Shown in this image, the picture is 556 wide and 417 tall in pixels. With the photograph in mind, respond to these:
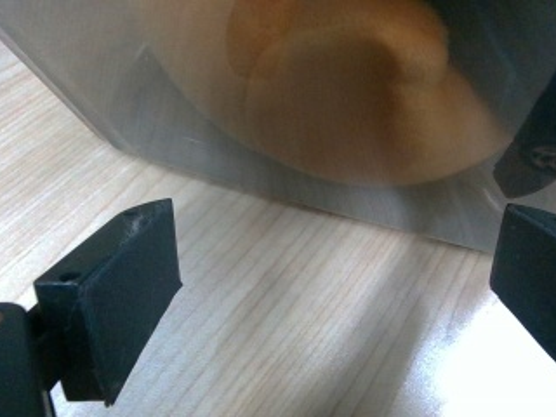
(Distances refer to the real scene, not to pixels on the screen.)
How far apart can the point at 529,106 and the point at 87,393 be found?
9.9 cm

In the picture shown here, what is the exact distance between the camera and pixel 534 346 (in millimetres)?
120

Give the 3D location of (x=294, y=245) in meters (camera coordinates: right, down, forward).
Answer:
(0.006, 0.014, 0.138)

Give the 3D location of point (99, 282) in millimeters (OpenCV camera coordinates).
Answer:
(-31, 13, 68)

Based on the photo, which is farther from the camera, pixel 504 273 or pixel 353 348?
pixel 353 348

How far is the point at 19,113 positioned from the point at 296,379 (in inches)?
6.17

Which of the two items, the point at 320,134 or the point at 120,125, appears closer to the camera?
the point at 320,134

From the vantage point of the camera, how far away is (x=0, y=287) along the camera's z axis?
0.134 m

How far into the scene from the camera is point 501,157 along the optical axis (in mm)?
82

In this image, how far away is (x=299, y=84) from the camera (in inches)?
3.24

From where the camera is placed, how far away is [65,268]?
6.9 centimetres

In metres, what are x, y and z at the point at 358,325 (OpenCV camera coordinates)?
(0.027, 0.039, 0.125)

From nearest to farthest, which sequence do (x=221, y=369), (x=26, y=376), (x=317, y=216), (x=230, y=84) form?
(x=26, y=376), (x=230, y=84), (x=221, y=369), (x=317, y=216)

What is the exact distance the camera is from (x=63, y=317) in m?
0.066

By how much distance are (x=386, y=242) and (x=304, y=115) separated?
67 mm

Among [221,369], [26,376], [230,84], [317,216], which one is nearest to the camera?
[26,376]

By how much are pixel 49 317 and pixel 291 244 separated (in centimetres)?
8.4

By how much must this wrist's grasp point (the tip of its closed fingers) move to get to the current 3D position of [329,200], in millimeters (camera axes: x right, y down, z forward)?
(2, -10, 24)

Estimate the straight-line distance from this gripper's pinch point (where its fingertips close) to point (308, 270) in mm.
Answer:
26

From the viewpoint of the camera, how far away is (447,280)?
0.426ft

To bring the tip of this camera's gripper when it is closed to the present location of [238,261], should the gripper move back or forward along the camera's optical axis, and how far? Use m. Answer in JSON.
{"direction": "forward", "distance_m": 0.023}

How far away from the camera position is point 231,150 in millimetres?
130

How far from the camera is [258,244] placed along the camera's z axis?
138mm

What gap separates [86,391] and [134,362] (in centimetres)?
1.2

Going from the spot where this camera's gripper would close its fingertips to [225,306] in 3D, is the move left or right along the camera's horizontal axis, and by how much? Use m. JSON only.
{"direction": "left", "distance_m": 0.034}

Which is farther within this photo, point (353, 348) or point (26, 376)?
point (353, 348)

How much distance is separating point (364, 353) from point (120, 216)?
8.5 cm
